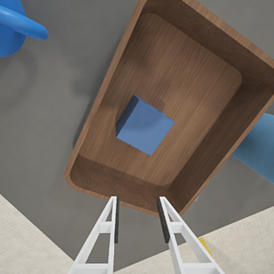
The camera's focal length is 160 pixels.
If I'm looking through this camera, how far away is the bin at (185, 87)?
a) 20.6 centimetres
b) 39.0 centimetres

a)

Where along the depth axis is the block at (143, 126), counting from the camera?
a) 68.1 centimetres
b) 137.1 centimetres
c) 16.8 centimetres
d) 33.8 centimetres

c)

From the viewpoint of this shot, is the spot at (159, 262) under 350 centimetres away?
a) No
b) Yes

b)

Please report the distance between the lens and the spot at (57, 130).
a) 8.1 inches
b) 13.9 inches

a)

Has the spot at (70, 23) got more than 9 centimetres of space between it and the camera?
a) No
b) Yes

b)

